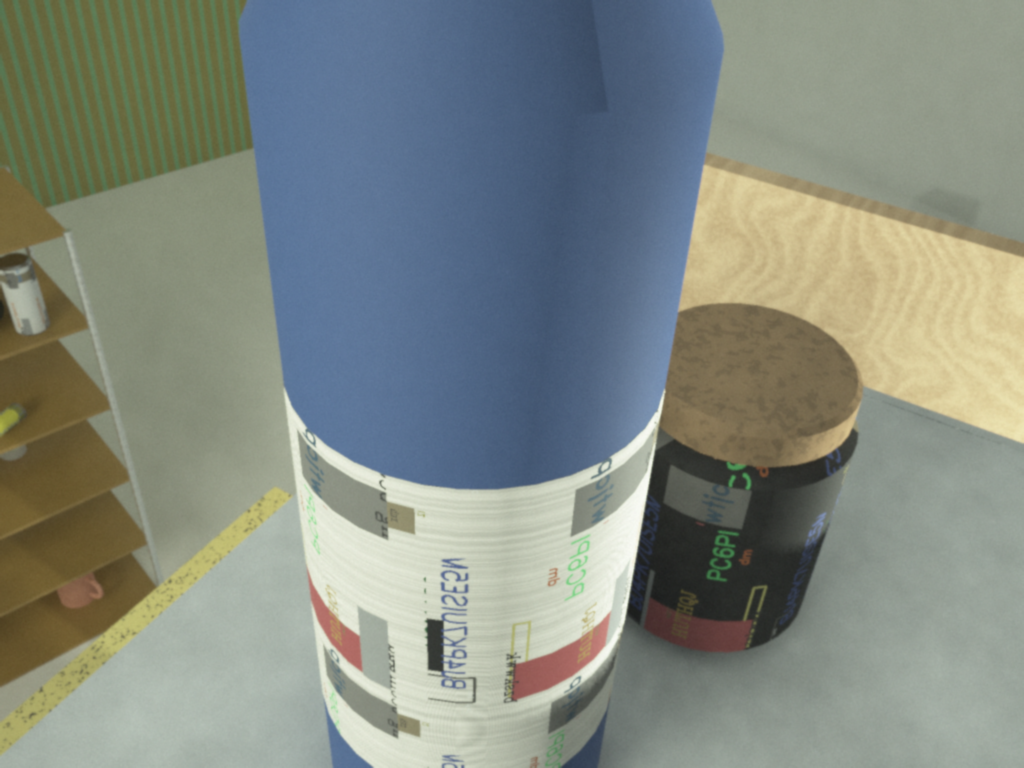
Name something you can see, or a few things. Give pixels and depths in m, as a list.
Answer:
- jar (742, 475): 0.303 m

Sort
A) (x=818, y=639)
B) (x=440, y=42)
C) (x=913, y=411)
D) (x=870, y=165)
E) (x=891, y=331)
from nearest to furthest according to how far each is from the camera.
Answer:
(x=440, y=42) < (x=818, y=639) < (x=913, y=411) < (x=891, y=331) < (x=870, y=165)

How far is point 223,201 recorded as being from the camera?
11.631 feet

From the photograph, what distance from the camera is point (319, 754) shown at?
0.322m

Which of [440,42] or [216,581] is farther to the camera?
[216,581]

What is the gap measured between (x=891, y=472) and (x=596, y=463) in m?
0.275

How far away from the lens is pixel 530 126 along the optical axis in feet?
0.500

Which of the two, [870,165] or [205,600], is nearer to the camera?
[205,600]

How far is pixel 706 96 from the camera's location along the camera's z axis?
6.82 inches

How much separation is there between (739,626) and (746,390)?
0.089m

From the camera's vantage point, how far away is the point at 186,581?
1.042m

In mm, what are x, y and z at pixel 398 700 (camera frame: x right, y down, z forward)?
(-28, 78, 249)

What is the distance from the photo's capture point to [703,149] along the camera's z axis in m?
0.184

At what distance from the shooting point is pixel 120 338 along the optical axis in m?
2.896

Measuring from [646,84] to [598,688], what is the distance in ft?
0.564

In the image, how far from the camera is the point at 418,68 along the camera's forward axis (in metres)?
0.150

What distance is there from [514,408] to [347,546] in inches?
2.38

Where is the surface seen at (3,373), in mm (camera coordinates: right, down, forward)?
(-954, -20, 1885)
